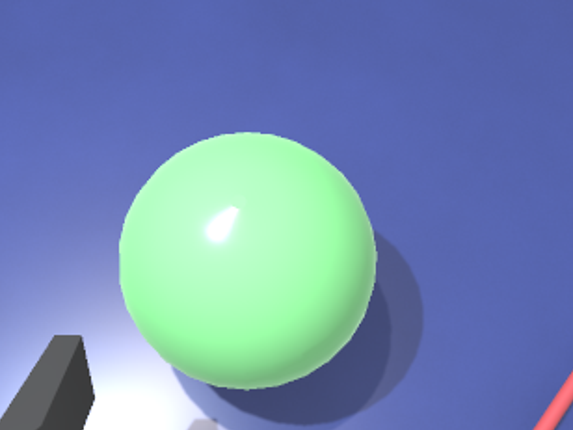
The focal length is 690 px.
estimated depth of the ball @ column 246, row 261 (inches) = 5.0
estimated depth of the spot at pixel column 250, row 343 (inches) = 5.2
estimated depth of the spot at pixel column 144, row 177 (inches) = 7.8
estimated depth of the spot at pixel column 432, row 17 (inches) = 8.8
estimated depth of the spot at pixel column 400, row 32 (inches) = 8.7
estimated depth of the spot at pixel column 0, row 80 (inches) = 8.5
